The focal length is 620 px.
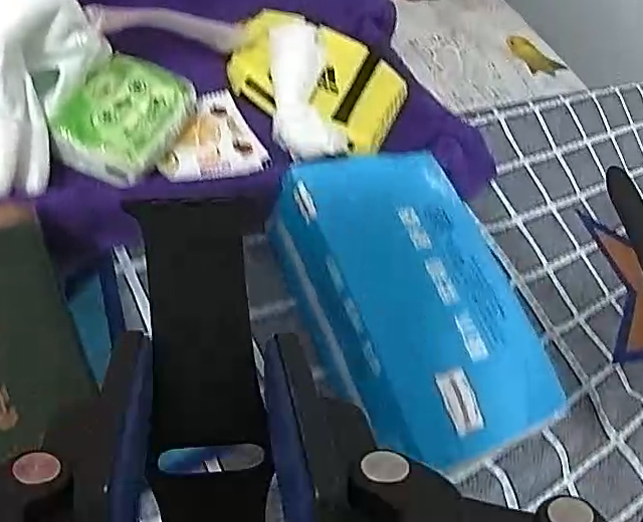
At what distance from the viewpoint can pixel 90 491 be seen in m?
0.08

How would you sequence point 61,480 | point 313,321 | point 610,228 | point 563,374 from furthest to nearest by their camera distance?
point 610,228 → point 563,374 → point 313,321 → point 61,480

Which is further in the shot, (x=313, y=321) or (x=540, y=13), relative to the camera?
(x=540, y=13)

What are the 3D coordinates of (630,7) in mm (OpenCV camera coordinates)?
(384, -284, 629)

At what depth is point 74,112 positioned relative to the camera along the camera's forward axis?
0.29m

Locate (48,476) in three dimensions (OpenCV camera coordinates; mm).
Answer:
(-36, 31, 76)

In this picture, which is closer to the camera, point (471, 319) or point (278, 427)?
point (278, 427)

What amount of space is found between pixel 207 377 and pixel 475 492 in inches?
8.35

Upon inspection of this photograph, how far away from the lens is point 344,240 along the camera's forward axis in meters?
0.27

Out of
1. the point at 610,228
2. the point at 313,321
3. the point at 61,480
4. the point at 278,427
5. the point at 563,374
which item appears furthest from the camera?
the point at 610,228

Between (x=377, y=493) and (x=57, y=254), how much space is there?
22.6 cm

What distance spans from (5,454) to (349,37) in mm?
362

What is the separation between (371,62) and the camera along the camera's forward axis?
38.0 cm

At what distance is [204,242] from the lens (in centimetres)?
13.6

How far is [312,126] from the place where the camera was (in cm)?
35.1

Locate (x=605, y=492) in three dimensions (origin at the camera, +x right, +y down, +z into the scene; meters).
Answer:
(0.165, 0.132, 0.308)

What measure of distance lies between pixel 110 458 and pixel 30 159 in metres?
0.22

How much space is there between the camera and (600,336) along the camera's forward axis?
1.228ft

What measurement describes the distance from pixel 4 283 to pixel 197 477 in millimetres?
125

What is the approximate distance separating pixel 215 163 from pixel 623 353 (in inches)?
11.25

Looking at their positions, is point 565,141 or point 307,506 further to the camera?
point 565,141

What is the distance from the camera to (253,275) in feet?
1.03

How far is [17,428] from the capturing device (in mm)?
174
